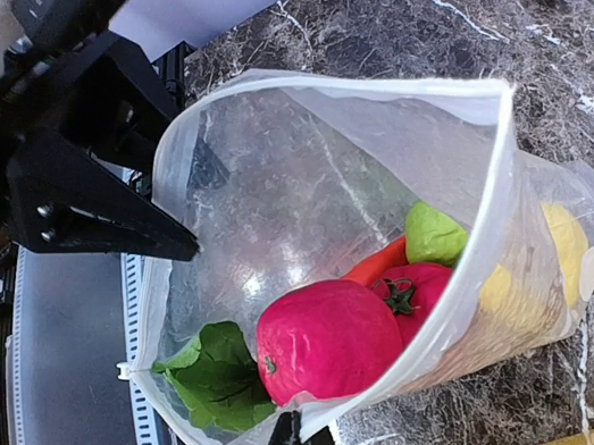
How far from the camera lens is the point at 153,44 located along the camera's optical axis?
2.122 feet

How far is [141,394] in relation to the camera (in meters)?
0.409

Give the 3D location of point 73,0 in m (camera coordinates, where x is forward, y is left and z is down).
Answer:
(0.076, 0.056, -0.056)

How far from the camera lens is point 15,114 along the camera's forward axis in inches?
4.05

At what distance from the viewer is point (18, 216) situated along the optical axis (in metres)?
0.119

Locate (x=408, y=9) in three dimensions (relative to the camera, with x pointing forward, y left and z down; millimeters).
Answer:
(431, -141, -271)

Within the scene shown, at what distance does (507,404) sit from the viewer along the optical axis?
0.816 feet

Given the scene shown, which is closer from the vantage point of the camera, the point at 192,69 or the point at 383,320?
the point at 383,320

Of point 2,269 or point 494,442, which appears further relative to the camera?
point 2,269

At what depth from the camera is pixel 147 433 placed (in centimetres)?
38.6

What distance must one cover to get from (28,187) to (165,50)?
66.0cm

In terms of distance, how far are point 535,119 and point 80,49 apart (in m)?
0.364

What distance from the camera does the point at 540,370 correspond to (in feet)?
0.808

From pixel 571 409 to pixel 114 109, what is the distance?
357 mm

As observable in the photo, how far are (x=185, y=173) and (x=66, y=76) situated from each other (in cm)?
6.6

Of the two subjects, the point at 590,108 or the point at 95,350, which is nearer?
the point at 590,108

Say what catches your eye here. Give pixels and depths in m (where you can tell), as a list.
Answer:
- pink-red fruit (328, 337): 0.164 m
- tomato (427, 288): 0.208 m
- green leaf (215, 380)

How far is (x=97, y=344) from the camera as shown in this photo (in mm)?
473
